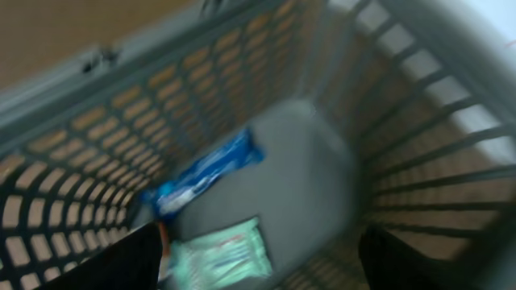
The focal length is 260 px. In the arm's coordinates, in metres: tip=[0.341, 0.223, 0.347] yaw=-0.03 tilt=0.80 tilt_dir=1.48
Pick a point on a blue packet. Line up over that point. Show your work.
Blue packet: pixel (237, 154)
Where the gripper would land: (243, 239)
Gap right in the image ≈ -0.015 m
Gap up in the image ≈ 0.127 m
Image right, in the arm's axes = (cos(yaw), sin(yaw)) = (cos(-0.03), sin(-0.03)) = (1.000, -0.030)
Image up, in the arm's axes = (-sin(yaw), cos(yaw)) = (0.030, 1.000)
Move = gap right × image right + gap up × image up = -0.015 × (1.000, -0.030) + 0.127 × (0.030, 1.000) = (-0.011, 0.127) m
Target = tip + move = (0.341, 0.223) + (-0.011, 0.127) = (0.330, 0.350) m
Distance to move = √((-0.011)² + 0.127²) = 0.127 m
Lined up already (within 0.02 m)? 0.127 ≥ 0.02, so no
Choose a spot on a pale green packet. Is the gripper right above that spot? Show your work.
Pale green packet: pixel (221, 258)
Where the gripper would land: (243, 239)
Gap right in the image ≈ -0.032 m
Gap up in the image ≈ -0.027 m
Image right, in the arm's axes = (cos(yaw), sin(yaw)) = (cos(-0.03), sin(-0.03)) = (1.000, -0.030)
Image up, in the arm's axes = (-sin(yaw), cos(yaw)) = (0.030, 1.000)
Move = gap right × image right + gap up × image up = -0.032 × (1.000, -0.030) + (-0.027) × (0.030, 1.000) = (-0.033, -0.026) m
Target = tip + move = (0.341, 0.223) + (-0.033, -0.026) = (0.308, 0.197) m
Distance to move = √((-0.033)² + (-0.026)²) = 0.042 m
Lined up (within 0.02 m)? 0.042 ≥ 0.02, so no
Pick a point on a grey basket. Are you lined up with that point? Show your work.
Grey basket: pixel (305, 63)
Where the gripper would land: (243, 239)
Gap right in the image ≈ 0.079 m
Gap up in the image ≈ 0.239 m
Image right, in the arm's axes = (cos(yaw), sin(yaw)) = (cos(-0.03), sin(-0.03)) = (1.000, -0.030)
Image up, in the arm's axes = (-sin(yaw), cos(yaw)) = (0.030, 1.000)
Move = gap right × image right + gap up × image up = 0.079 × (1.000, -0.030) + 0.239 × (0.030, 1.000) = (0.086, 0.237) m
Target = tip + move = (0.341, 0.223) + (0.086, 0.237) = (0.427, 0.460) m
Distance to move = √(0.086² + 0.237²) = 0.252 m
Lined up (within 0.02 m)? 0.252 ≥ 0.02, so no
